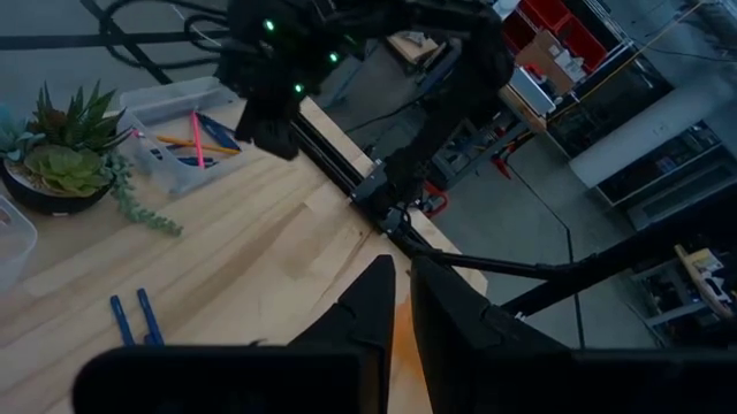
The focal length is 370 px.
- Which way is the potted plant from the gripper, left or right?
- left
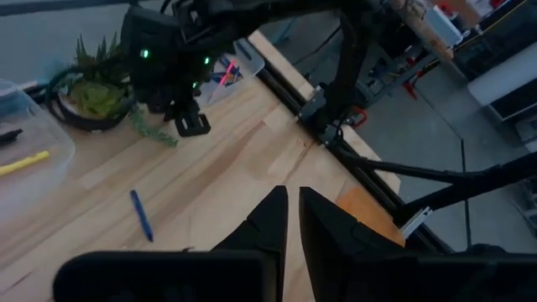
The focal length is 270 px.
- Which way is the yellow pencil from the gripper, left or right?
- left
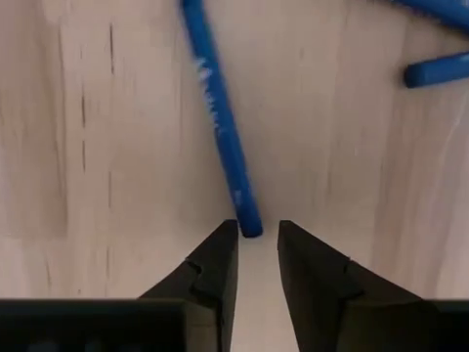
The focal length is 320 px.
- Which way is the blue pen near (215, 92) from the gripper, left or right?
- left
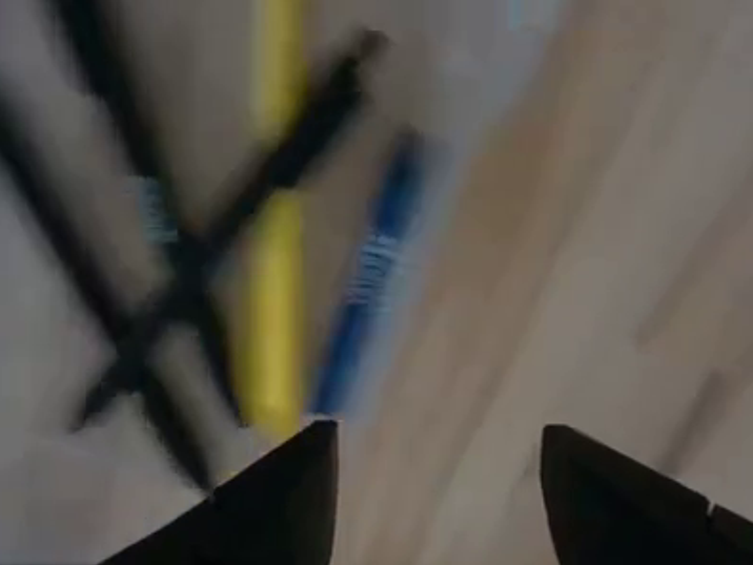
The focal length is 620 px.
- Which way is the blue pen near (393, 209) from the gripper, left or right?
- left
